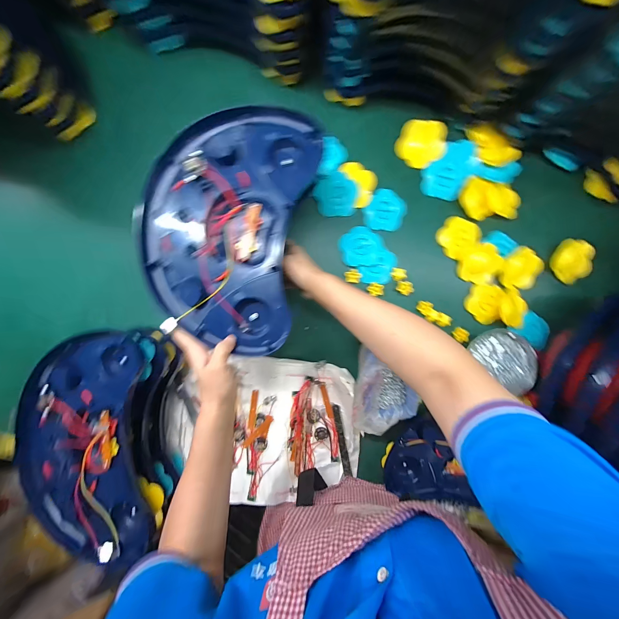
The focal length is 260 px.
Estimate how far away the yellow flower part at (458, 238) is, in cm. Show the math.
Opposite edges: (444, 253), (476, 225)
Physical size ≈ 8.8 cm
Apparent size = √((476 − 444)² + (253 − 225)²) = 43 px
Depth = focal length × physical size / apparent size = 260 × 8.8 / 43 = 53.2 cm
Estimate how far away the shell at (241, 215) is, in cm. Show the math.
Opposite edges: (247, 105), (247, 356)
Physical size ≈ 35.4 cm
Apparent size = 356 − 105 = 251 px
Depth = focal length × physical size / apparent size = 260 × 35.4 / 251 = 36.7 cm
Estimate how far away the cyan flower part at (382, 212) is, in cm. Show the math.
Opposite edges: (362, 210), (406, 210)
Physical size ≈ 8.7 cm
Apparent size = 406 − 362 = 44 px
Depth = focal length × physical size / apparent size = 260 × 8.7 / 44 = 51.4 cm
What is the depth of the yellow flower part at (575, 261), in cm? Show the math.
Opposite edges: (549, 261), (593, 261)
Physical size ≈ 9.0 cm
Apparent size = 593 − 549 = 44 px
Depth = focal length × physical size / apparent size = 260 × 9.0 / 44 = 53.2 cm
